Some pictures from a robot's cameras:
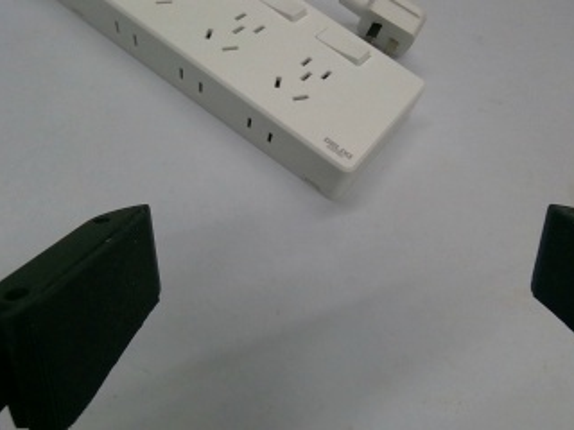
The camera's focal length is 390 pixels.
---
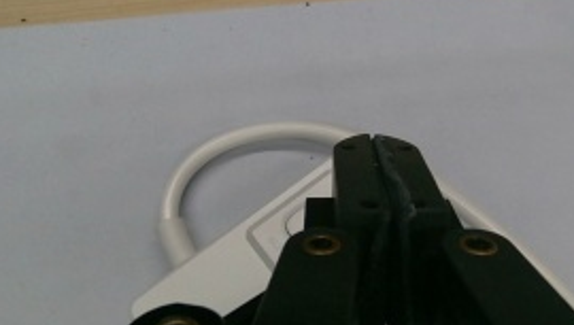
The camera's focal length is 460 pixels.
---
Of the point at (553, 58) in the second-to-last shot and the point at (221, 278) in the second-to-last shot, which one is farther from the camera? the point at (553, 58) in the second-to-last shot
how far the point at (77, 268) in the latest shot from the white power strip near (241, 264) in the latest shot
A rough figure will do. They're about 7 cm apart.
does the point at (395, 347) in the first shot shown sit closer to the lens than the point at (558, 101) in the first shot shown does Yes
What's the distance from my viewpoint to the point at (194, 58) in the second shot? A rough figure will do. About 21 cm from the camera.
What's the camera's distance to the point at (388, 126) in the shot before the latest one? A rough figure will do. Its depth is about 19 cm.
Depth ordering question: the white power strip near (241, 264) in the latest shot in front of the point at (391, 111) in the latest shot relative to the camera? Yes
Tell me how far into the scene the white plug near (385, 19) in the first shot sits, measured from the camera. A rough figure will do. Around 22 cm.
